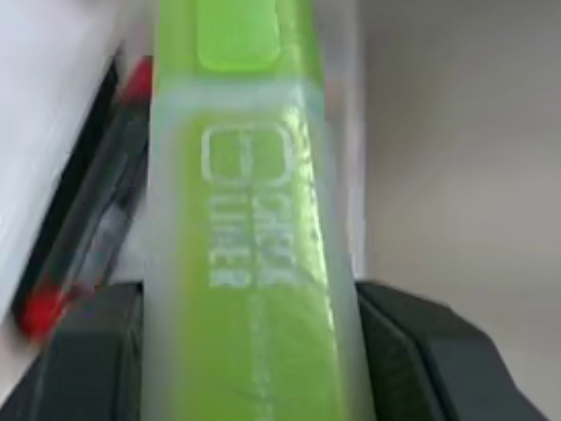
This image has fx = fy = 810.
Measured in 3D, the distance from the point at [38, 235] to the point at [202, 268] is 5.3 in.
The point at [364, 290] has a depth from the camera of 3.7 in.
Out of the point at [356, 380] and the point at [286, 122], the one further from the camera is the point at [286, 122].
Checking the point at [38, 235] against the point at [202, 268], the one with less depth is the point at [202, 268].
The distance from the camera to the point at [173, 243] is 3.6 in.
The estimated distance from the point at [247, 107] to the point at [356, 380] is 1.6 in.
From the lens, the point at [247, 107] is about 4.2 in away.
